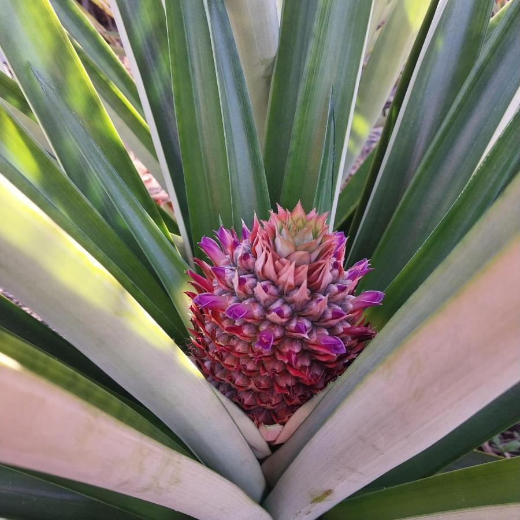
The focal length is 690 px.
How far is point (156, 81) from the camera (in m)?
0.436
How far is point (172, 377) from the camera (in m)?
0.274
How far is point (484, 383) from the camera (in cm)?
22.4
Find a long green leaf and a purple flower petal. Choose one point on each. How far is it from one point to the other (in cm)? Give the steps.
Long green leaf: pixel (128, 210), depth ≈ 34.8 cm
Purple flower petal: pixel (210, 301), depth ≈ 33.0 cm
Difference across the image ≈ 6.2 cm
Depth difference = 34.8 - 33.0 = 1.8 cm
Total distance = sqrt(difference across the image^2 + depth difference^2) = sqrt(6.2^2 + 1.8^2) = 6.5 cm
